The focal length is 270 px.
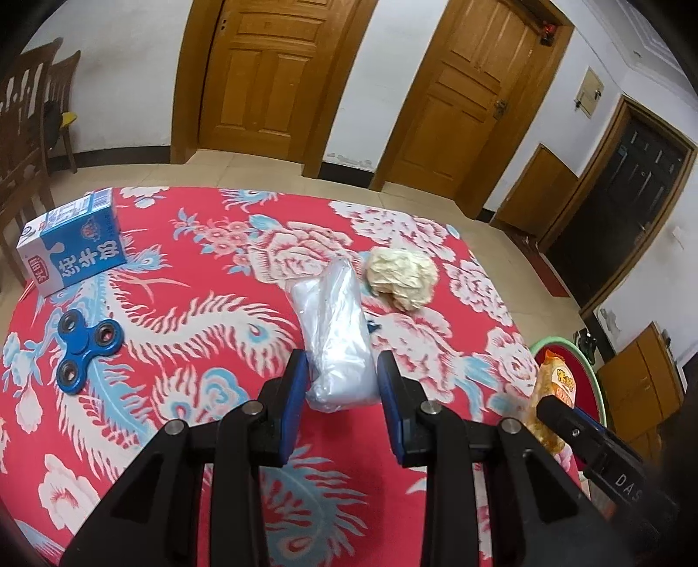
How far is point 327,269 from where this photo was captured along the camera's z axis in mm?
132

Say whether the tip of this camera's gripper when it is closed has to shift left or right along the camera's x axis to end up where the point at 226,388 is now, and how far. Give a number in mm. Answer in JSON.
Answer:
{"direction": "left", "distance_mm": 78}

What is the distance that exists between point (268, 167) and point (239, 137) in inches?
13.40

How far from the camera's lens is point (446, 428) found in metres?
0.067

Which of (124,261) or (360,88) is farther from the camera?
(360,88)

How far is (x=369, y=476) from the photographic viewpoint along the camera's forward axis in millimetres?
141

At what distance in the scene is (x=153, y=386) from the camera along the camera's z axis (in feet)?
0.444

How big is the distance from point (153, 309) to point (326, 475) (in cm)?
17.4

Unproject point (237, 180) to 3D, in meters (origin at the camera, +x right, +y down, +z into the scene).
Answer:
(-0.617, -0.618, 1.354)

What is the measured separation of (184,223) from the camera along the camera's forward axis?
0.796 ft

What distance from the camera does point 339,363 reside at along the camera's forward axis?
111 millimetres

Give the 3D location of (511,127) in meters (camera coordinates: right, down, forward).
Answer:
(1.233, -1.204, 1.453)

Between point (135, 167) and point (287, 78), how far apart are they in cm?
112.4

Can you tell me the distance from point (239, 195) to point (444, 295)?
10.75 inches

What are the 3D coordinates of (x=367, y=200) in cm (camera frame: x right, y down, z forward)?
(13.7, -54.9, 160.3)

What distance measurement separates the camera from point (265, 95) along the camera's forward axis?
131.7 cm

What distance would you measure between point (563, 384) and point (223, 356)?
250mm

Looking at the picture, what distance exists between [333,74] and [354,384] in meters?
1.562

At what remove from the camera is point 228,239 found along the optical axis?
0.807 feet

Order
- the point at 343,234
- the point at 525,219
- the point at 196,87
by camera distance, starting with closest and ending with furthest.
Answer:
the point at 343,234, the point at 196,87, the point at 525,219

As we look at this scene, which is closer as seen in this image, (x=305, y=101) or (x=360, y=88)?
(x=360, y=88)

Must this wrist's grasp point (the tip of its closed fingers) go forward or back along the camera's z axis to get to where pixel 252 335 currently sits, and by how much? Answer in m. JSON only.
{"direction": "forward", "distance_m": 0.057}

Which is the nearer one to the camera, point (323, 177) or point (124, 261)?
point (124, 261)

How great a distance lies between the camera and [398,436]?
0.071m

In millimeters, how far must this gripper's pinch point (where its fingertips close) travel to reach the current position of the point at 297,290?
42

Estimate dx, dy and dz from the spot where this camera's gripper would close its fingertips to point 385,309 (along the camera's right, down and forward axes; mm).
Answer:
(37, -16, 113)

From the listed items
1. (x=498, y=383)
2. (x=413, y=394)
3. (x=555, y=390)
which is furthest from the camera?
(x=498, y=383)
